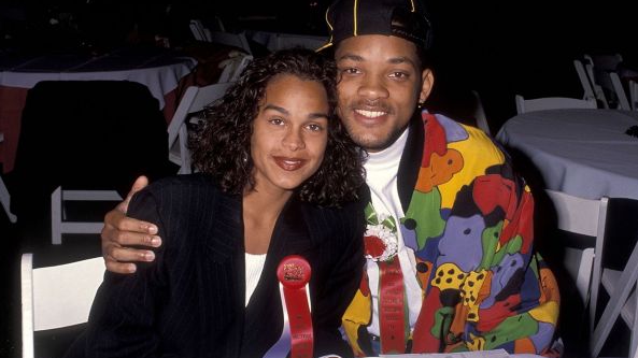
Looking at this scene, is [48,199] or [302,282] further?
[48,199]

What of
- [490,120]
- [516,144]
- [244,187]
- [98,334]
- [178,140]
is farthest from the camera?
[490,120]

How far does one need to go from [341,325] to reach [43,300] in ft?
2.84

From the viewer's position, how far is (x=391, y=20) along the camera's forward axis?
182 cm

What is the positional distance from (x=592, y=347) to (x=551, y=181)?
916 mm

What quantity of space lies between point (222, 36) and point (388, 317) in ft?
17.9

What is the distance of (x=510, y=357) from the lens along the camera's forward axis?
1271 mm

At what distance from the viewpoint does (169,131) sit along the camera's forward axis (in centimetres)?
382

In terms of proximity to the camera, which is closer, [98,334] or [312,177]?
[98,334]

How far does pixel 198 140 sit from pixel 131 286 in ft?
1.94

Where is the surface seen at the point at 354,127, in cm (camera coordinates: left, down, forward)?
(-11, -16, 186)

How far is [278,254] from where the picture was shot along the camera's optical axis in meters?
1.72

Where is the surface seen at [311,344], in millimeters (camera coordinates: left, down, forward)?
(20, 445, 1654)

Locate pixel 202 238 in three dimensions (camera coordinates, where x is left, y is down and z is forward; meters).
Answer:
(0.31, 0.16, 1.62)

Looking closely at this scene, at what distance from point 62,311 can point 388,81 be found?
112 cm

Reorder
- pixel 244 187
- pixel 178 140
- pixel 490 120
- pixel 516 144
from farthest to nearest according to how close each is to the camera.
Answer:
pixel 490 120, pixel 178 140, pixel 516 144, pixel 244 187

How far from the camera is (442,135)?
1892 millimetres

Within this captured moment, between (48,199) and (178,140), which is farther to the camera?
(178,140)

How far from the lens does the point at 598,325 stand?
2.41 m

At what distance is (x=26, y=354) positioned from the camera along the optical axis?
51.4 inches

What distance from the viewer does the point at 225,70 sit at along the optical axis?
15.7 feet

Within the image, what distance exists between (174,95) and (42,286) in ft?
10.3

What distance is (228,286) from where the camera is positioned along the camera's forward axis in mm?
1617
